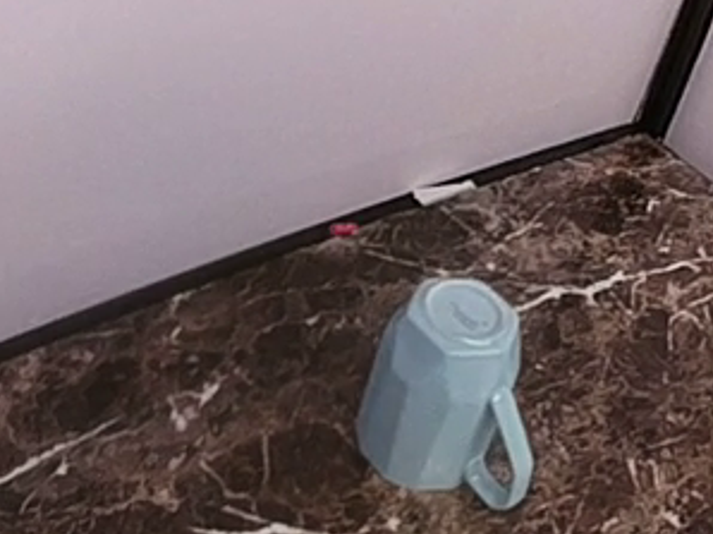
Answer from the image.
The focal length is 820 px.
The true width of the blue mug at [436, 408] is 0.079 metres.
